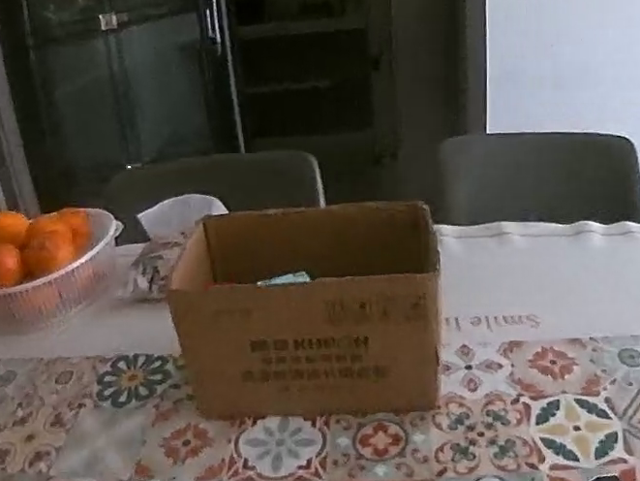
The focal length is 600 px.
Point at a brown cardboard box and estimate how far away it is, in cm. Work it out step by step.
Pixel: (346, 341)
Edge pixels: (171, 315), (439, 305)
Apparent size = sqrt((439 - 171)^2 + (315 - 305)^2) = 268 px
Physical size ≈ 22.8 cm
Distance from the camera = focal length * physical size / apparent size = 600 * 22.8 / 268 = 51.0 cm
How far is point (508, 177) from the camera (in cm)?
92.3
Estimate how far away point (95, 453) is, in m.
0.532
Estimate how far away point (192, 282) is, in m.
0.554
